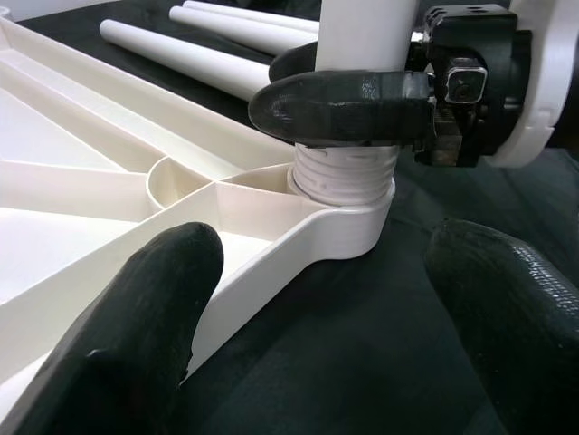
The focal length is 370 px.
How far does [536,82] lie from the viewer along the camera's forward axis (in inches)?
4.48

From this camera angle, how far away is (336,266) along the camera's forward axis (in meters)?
0.203

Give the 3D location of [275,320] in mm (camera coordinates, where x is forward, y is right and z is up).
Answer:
(176, -8, -49)

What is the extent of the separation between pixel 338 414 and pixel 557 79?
140 mm

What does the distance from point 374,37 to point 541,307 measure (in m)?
0.098

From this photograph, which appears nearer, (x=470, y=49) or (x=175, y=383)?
(x=175, y=383)

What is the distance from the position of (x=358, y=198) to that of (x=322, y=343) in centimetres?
6.9

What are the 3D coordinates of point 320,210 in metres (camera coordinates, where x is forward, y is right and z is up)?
(0.174, 0.013, 0.003)

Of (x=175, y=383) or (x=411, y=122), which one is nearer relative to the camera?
(x=175, y=383)

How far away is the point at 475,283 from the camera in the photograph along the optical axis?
0.076m

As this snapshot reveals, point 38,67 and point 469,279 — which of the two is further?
point 38,67

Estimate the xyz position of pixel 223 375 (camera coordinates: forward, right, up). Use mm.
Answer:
(155, -29, -67)

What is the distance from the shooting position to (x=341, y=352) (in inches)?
6.57

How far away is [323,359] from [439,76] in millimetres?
122

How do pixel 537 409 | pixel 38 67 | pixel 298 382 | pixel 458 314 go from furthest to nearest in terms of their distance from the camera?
pixel 38 67
pixel 298 382
pixel 458 314
pixel 537 409

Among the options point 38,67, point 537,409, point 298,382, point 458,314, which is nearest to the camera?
point 537,409

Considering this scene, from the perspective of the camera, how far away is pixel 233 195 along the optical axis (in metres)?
0.187

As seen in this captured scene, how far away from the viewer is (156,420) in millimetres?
63

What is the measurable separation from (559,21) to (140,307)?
0.138m

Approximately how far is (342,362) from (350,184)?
7.9cm

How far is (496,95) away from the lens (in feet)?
0.391

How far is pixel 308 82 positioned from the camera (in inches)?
4.65

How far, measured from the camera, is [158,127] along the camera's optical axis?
0.271 m
